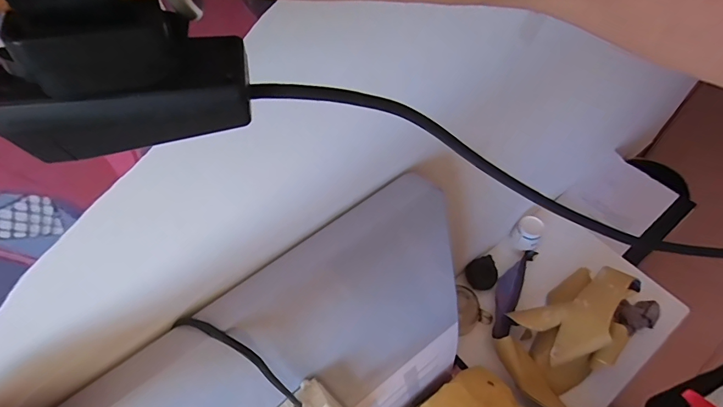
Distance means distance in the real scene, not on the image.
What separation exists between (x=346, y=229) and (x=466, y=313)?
0.506 metres

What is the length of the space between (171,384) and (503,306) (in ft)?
2.263

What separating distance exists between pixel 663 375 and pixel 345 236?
1040mm

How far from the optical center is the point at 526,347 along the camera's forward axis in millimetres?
838

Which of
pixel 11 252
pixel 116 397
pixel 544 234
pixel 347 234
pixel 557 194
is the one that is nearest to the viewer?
pixel 11 252

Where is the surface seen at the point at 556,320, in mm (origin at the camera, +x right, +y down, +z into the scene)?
(396, 237, 797)

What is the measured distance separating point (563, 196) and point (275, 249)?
35.83 inches

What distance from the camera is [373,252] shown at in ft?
1.494

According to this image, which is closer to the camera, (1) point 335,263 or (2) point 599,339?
(1) point 335,263

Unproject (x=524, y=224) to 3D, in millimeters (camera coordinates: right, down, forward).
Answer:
(377, 48, 909)

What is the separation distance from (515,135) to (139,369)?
0.922 meters

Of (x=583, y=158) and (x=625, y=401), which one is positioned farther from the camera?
(x=625, y=401)

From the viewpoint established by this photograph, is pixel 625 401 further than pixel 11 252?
Yes

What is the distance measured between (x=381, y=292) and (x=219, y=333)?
21.3cm

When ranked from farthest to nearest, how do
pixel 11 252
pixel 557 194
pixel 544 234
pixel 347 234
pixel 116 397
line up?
pixel 557 194 → pixel 544 234 → pixel 116 397 → pixel 347 234 → pixel 11 252

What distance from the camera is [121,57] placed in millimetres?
102

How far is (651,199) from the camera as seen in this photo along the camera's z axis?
97.5 cm

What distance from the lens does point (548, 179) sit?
1.001 m

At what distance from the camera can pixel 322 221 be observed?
389 mm

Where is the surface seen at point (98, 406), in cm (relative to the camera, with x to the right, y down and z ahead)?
(-46.9, 36.2, 70.0)

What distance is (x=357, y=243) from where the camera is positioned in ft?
1.453

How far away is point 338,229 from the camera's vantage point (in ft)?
1.407

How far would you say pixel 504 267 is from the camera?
95.8 cm
